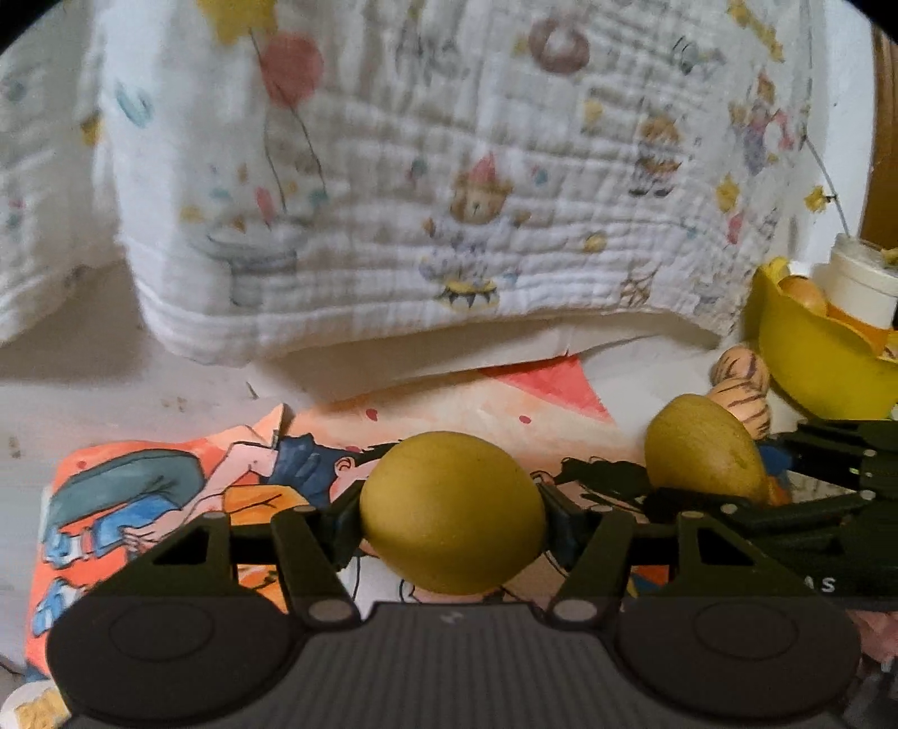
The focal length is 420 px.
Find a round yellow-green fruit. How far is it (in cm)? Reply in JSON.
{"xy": [452, 511], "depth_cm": 11.4}
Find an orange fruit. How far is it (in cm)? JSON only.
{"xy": [802, 292], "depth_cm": 25.9}
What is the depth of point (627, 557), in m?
0.08
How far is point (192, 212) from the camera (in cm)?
9.7
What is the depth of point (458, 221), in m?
0.18
